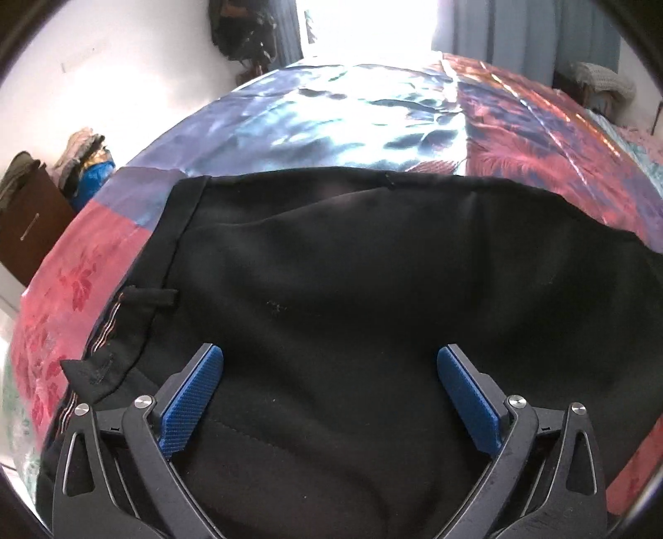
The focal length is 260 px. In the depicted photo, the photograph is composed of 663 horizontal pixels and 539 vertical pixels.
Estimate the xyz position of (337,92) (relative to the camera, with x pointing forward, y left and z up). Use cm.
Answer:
(31.1, -1.5, 27.1)

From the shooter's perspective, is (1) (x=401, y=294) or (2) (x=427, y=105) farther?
(2) (x=427, y=105)

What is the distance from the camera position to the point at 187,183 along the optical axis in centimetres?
17.4

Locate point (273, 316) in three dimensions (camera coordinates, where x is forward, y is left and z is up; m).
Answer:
(0.110, 0.024, -0.018)

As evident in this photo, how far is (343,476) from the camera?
2.80 inches

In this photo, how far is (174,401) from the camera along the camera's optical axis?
0.214 ft

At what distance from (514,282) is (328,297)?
0.307ft

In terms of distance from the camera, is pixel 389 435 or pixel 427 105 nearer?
pixel 389 435

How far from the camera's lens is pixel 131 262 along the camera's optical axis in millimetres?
150

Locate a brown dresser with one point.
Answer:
(25, 220)

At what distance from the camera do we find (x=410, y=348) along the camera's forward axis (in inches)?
3.96

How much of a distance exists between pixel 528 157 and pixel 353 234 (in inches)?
10.03

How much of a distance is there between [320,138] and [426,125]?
0.123 meters

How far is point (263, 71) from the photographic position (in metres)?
1.596

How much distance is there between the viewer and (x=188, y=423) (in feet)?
0.229

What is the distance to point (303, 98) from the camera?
0.305m

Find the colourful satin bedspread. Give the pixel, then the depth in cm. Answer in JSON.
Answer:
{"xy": [373, 116], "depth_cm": 24.7}

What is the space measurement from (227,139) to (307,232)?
0.654 feet

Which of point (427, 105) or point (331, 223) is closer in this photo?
point (331, 223)
